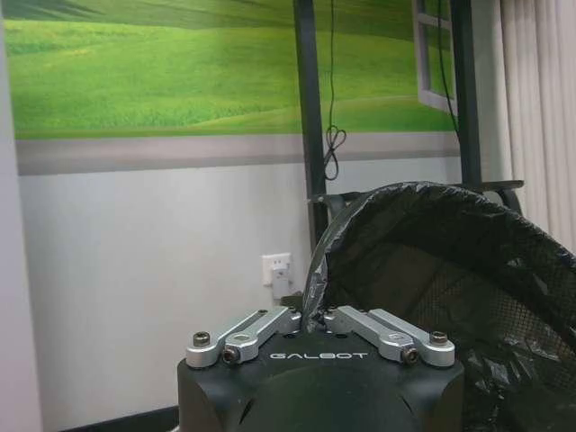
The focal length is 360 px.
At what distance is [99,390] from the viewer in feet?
2.931

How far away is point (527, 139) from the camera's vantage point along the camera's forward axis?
1093 millimetres

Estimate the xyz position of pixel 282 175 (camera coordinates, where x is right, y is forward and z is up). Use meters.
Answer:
(-0.021, 1.021, 0.136)

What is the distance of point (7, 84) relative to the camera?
0.611 metres

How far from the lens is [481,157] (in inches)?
45.97

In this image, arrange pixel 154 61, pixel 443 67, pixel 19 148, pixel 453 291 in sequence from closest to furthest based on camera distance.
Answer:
pixel 453 291
pixel 19 148
pixel 154 61
pixel 443 67

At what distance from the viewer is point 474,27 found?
1139 mm

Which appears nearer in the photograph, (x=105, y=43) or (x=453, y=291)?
(x=453, y=291)

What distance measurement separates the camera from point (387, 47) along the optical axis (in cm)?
111.5

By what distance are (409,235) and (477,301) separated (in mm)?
81

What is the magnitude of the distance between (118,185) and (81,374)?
19.07 inches

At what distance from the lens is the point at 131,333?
35.98 inches

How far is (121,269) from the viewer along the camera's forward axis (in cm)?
90.5

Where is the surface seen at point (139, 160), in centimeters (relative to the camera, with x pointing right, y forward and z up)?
(-39.0, 91.3, 16.0)

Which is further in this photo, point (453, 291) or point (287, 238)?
point (287, 238)

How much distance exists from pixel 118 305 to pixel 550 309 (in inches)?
36.04

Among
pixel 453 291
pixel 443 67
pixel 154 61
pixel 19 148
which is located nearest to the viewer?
pixel 453 291

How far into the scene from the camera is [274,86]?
101.2cm

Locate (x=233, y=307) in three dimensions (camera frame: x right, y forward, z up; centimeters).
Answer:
(-15.6, 98.7, -23.8)

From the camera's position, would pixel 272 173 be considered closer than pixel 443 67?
Yes

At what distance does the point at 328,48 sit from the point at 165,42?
0.466 meters

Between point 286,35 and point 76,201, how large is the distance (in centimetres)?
73.0
